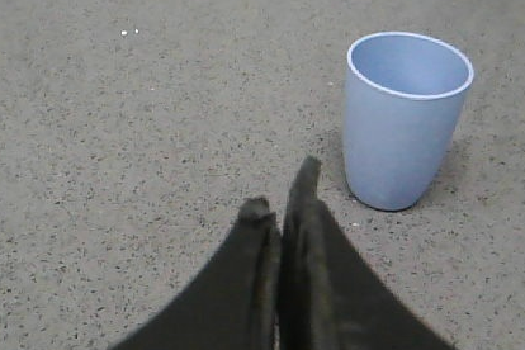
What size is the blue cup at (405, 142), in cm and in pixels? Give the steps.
Real span ≈ 11.9 cm
Edge pixels: (402, 208), (412, 33)
Span in pixels = sqrt((412 - 402)^2 + (208 - 33)^2) = 175 px
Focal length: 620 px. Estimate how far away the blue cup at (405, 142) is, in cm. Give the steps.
Depth = focal length * real span / span in pixels = 620 * 11.9 / 175 = 42.2 cm
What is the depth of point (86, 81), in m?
0.53
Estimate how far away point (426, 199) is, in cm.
44.1
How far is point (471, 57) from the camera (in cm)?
61.3
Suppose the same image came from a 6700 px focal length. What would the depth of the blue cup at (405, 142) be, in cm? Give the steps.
Depth = focal length * real span / span in pixels = 6700 * 11.9 / 175 = 455.6 cm
